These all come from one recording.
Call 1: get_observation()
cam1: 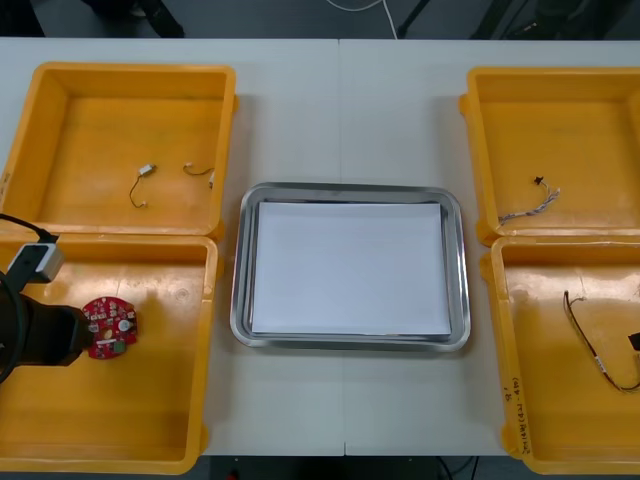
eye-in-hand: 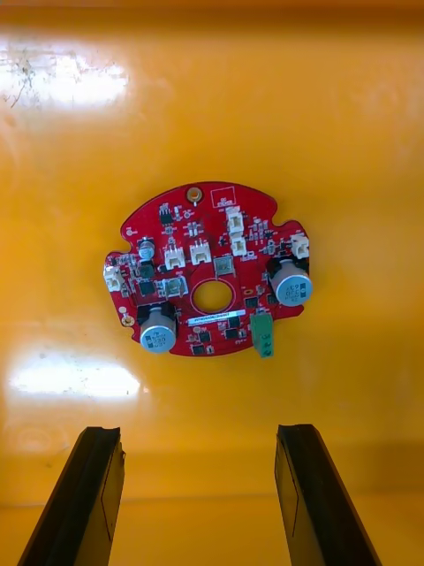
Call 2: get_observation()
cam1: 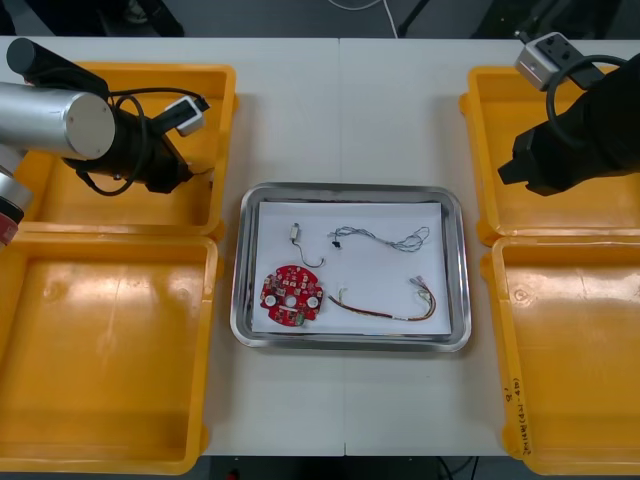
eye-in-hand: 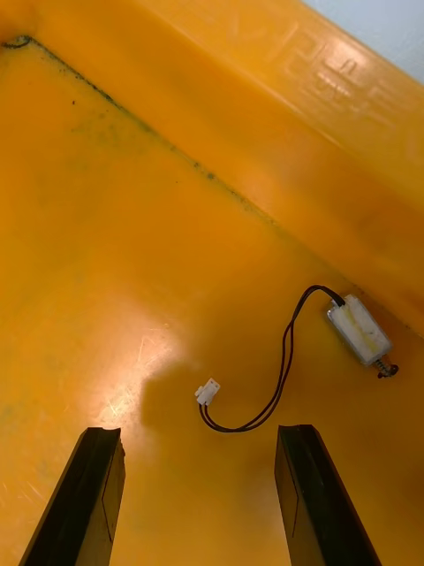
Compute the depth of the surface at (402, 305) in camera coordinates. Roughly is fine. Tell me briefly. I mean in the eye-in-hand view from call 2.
Close to 101 millimeters.
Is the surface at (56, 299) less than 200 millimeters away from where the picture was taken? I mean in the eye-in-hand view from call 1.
yes
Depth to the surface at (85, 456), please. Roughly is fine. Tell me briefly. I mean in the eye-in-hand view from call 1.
Roughly 90 millimeters from the viewpoint.
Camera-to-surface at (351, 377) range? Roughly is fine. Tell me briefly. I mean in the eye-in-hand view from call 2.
Roughly 116 millimeters.
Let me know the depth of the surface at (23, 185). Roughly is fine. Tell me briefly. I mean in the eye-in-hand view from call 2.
About 131 millimeters from the camera.
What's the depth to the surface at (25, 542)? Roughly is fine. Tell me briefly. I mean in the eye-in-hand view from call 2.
Approximately 130 millimeters.
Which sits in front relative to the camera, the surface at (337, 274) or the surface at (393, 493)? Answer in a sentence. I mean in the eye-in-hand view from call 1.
It's the surface at (337, 274).
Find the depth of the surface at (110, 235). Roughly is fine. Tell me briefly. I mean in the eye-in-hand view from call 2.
Roughly 127 millimeters.
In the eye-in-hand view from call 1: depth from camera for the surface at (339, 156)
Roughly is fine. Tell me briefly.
Estimated at 150 millimeters.
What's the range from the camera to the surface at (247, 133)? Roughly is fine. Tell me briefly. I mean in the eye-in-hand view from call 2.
Maybe 74 millimeters.
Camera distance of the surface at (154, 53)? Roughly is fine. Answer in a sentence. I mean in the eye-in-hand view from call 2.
That's 71 millimeters.
